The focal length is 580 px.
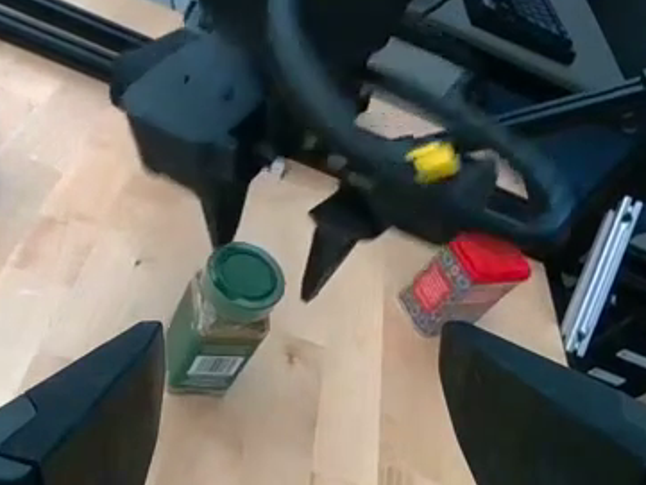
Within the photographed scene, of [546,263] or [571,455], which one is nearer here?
[571,455]

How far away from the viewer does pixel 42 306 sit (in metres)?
0.356

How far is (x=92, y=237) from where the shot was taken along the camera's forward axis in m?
0.409

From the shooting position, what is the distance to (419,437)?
42.3 cm

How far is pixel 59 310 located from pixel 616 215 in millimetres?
498

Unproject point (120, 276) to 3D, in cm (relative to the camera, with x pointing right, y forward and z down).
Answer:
(-14.4, 39.8, 2.4)

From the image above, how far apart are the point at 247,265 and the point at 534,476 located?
240 millimetres

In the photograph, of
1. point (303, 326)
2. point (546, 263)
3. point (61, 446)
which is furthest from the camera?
point (546, 263)

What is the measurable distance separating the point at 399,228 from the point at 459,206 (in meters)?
0.024

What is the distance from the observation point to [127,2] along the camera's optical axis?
62.6 centimetres

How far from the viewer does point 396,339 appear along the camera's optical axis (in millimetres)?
477

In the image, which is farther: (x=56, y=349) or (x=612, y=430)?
(x=56, y=349)

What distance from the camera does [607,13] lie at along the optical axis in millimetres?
1523

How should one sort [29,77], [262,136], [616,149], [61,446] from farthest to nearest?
[616,149] → [29,77] → [262,136] → [61,446]

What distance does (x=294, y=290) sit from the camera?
46.2 cm

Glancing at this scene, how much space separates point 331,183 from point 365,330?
169 millimetres

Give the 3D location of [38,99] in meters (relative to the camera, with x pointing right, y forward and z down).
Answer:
(-0.245, 0.474, -0.124)

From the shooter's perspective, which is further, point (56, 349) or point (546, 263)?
point (546, 263)

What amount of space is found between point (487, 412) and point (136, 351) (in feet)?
0.183

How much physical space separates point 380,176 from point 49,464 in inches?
6.96

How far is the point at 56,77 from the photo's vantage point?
1.648ft

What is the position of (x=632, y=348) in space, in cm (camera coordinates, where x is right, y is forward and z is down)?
(34.3, 69.4, 11.9)

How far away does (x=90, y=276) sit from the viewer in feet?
1.270
